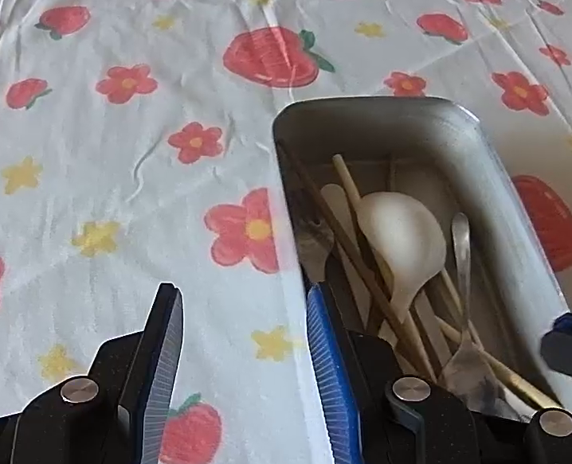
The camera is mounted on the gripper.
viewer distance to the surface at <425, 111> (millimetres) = 271
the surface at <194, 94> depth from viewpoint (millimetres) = 329
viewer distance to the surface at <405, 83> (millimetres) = 356
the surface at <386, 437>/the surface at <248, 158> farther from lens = surface at <248, 158>
